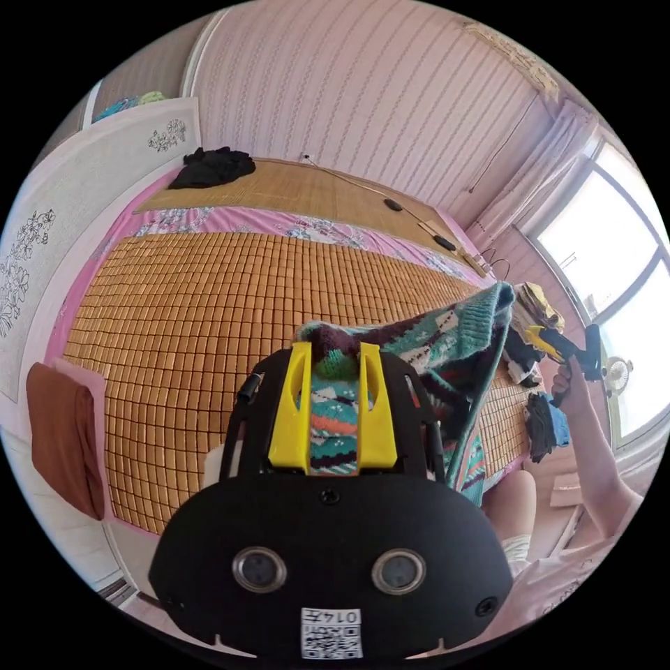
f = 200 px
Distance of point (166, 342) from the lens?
Approximately 34.2 cm

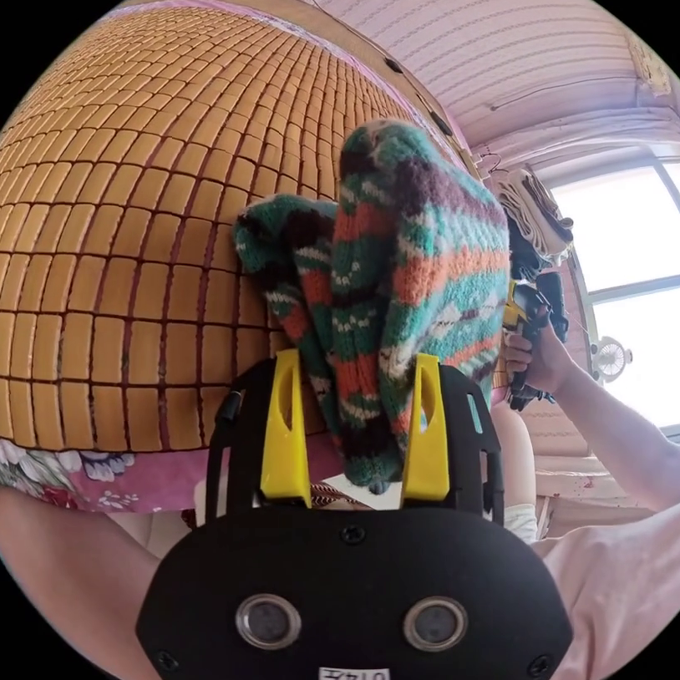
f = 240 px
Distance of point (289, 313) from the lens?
Approximately 15.9 cm

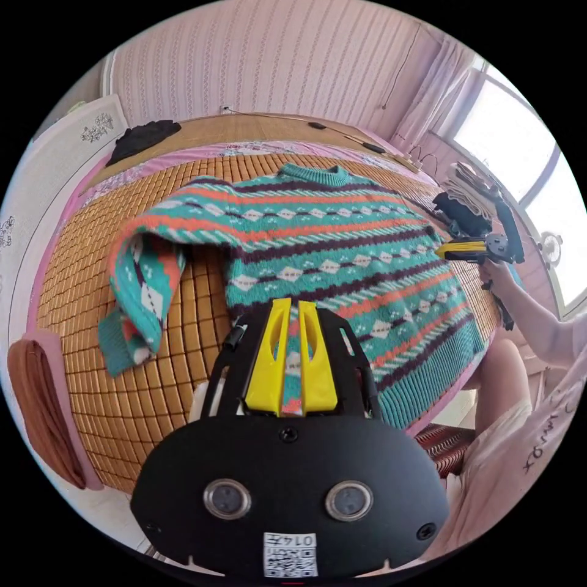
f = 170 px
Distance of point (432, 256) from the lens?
Approximately 37.2 cm

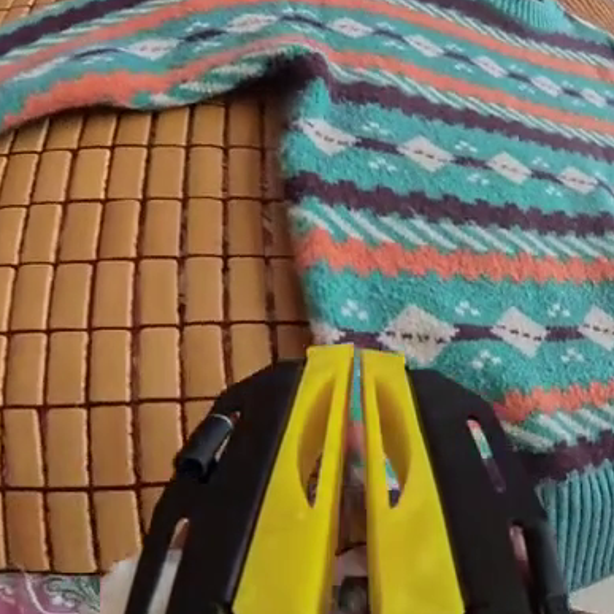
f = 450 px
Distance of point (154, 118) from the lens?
Approximately 28.0 cm

